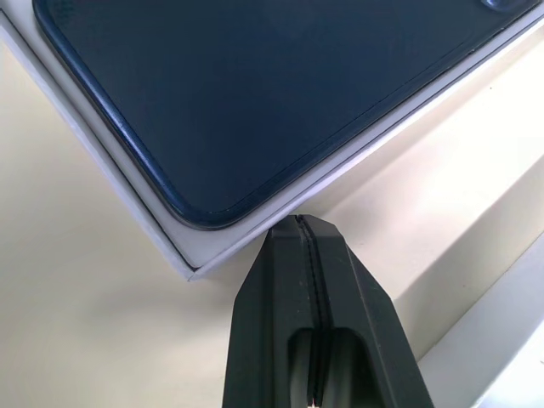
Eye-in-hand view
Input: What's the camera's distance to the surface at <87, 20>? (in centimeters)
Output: approximately 9.0 cm
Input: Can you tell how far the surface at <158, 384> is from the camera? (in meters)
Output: approximately 0.091 m
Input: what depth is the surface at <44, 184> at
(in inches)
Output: approximately 3.6 in
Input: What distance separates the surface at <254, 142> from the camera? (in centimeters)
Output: approximately 9.1 cm
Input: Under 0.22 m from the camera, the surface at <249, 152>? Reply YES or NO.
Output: YES
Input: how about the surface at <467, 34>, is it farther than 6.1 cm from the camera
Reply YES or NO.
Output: YES
